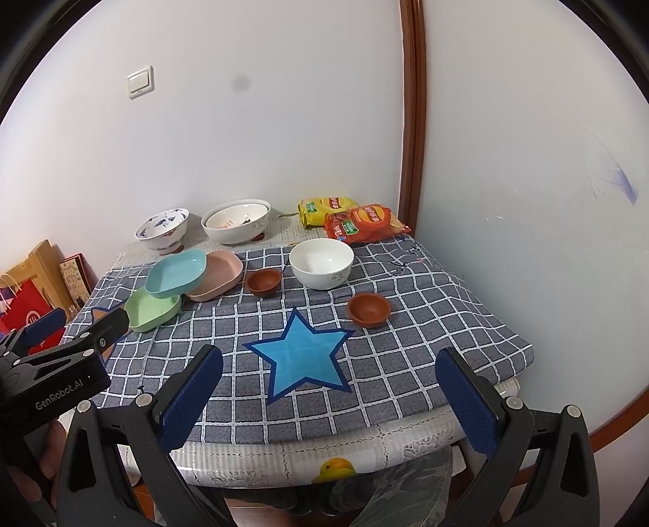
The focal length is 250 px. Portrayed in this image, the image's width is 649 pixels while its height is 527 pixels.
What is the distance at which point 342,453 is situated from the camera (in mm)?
248

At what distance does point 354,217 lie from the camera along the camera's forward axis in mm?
595

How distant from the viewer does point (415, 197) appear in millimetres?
766

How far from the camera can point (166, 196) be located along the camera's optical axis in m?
0.642

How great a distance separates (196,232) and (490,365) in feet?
2.671

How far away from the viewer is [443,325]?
38.8 cm

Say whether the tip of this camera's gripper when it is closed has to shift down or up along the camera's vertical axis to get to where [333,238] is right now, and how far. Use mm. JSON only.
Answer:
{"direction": "up", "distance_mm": 123}

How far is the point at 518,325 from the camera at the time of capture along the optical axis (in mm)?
421

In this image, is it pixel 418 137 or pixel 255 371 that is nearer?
pixel 255 371

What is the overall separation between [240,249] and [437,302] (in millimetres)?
469

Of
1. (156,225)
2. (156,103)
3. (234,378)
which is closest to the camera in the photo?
(234,378)

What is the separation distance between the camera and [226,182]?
2.210 ft

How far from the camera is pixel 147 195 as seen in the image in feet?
2.032

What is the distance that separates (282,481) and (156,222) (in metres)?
0.766

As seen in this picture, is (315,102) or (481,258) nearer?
(481,258)

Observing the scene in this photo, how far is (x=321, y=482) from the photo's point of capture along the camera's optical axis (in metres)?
0.236

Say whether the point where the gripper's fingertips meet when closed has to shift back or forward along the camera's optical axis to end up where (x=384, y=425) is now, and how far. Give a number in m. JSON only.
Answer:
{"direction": "forward", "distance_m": 0.142}

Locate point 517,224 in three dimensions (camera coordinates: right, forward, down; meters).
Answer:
(0.383, 0.395, -0.105)

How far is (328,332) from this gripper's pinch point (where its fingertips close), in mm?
271

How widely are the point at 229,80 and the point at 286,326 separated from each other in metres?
0.668

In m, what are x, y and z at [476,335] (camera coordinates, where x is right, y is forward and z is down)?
(0.249, 0.366, 0.100)

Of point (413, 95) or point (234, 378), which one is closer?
point (234, 378)

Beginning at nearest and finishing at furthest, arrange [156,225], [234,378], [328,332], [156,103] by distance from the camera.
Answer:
[234,378] → [328,332] → [156,103] → [156,225]

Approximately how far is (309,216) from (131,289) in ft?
1.647

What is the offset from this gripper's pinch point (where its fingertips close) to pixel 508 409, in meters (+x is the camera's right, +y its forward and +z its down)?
(0.060, -0.069, 0.009)

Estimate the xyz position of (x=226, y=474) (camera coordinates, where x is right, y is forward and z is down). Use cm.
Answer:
(-12.7, 21.7, 24.5)

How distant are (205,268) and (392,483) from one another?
52.2cm
